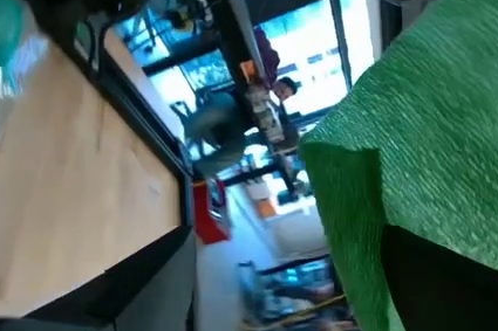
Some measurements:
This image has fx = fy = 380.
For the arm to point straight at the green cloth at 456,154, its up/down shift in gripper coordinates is 22 mm up.
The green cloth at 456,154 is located 55 mm from the end effector's fingertips.
